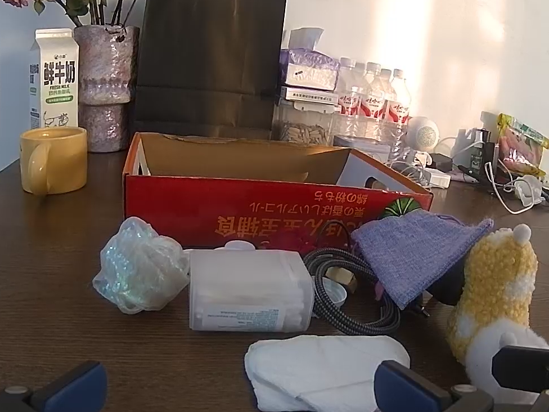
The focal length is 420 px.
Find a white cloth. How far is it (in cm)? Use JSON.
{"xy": [323, 375], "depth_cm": 24.4}
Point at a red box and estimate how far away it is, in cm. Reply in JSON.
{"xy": [273, 218], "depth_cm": 40.5}
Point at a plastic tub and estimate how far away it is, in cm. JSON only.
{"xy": [250, 291], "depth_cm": 27.9}
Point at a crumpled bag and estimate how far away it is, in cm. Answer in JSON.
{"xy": [139, 265], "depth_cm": 27.6}
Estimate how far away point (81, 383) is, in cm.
11.0
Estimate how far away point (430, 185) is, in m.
0.780
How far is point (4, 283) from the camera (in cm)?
31.5
